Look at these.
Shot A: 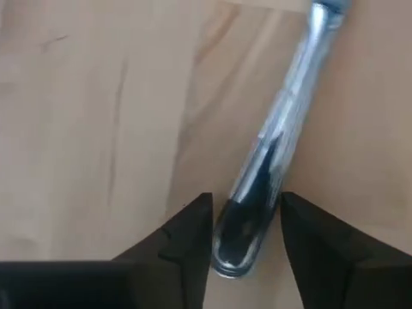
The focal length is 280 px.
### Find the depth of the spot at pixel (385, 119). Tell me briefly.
It's roughly 0.082 m from the lens.

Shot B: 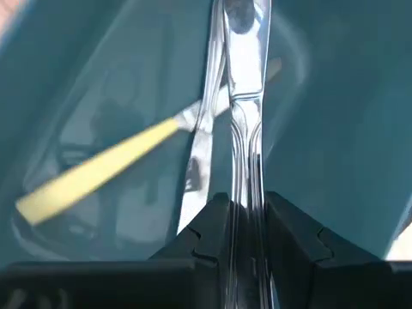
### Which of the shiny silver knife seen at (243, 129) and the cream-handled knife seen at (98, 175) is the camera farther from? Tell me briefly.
The cream-handled knife is the more distant one.

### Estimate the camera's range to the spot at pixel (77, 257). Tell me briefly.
The depth is 0.200 m.

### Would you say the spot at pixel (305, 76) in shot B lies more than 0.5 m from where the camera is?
nope

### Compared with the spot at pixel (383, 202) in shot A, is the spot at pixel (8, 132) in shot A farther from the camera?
yep

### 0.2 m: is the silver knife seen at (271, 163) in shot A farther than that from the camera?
nope

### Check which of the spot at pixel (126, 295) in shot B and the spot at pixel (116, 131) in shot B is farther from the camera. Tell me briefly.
The spot at pixel (116, 131) in shot B, it's more distant.

